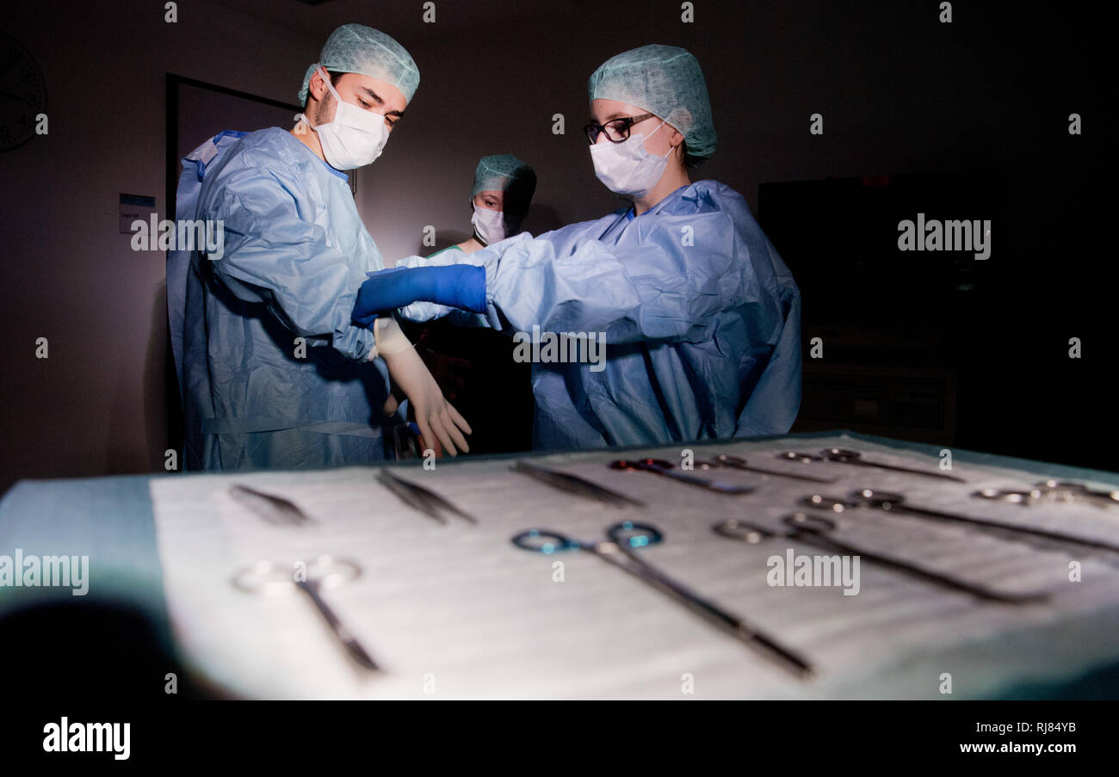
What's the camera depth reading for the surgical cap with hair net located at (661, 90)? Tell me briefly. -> 1.90 meters, roughly.
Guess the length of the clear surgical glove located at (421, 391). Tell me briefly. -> That's around 0.30 meters.
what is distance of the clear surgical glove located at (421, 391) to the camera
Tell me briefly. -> Its depth is about 1.72 meters.
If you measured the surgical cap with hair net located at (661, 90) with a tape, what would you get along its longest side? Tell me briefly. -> Approximately 0.27 meters.
